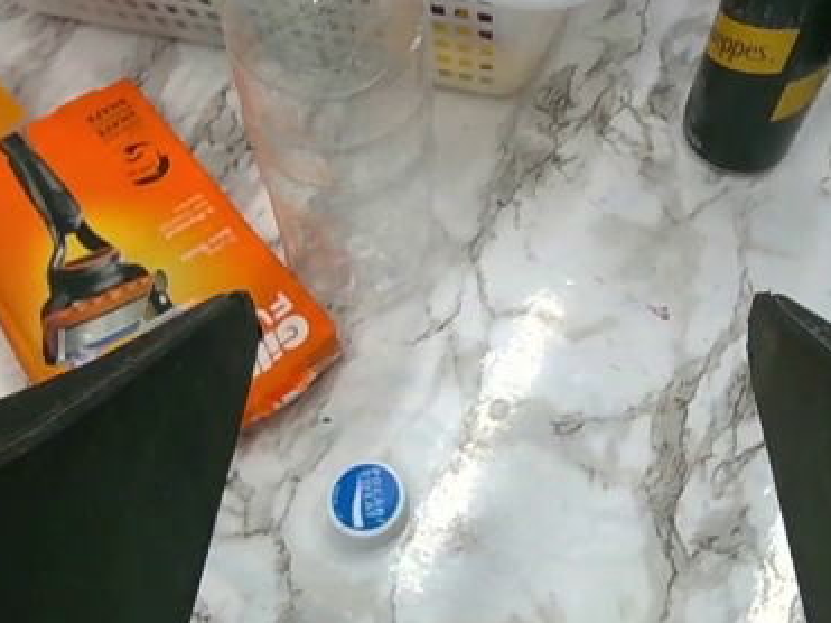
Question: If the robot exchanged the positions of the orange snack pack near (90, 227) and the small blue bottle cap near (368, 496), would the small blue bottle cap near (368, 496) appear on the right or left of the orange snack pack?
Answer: Left.

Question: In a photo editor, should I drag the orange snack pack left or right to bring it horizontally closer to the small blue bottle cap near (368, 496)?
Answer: Right.

